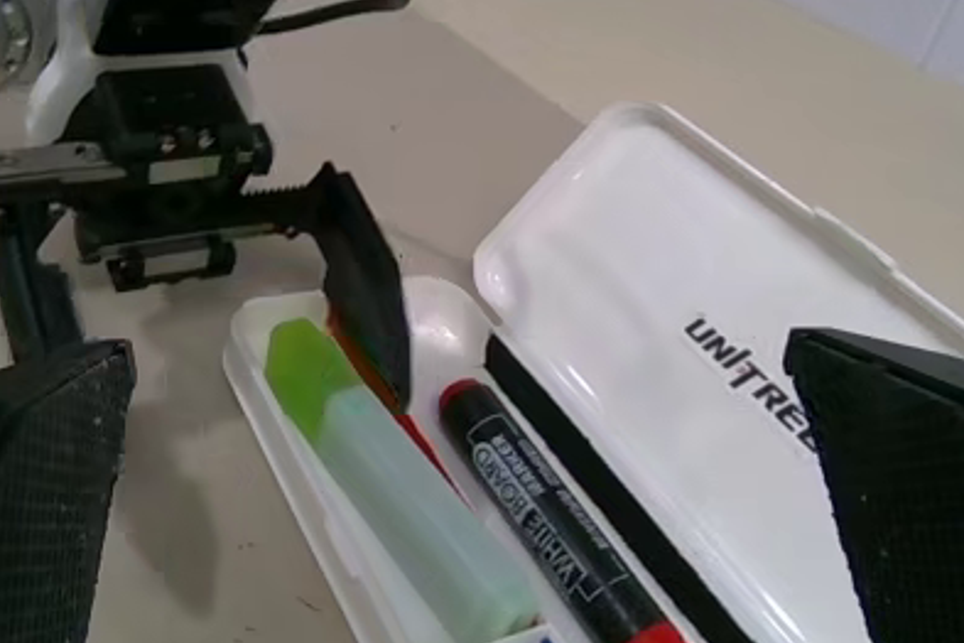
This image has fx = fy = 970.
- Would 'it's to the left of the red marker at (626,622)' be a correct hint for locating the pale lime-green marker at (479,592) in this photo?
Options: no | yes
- yes
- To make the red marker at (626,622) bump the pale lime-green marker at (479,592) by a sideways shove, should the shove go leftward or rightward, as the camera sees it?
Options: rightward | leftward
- leftward
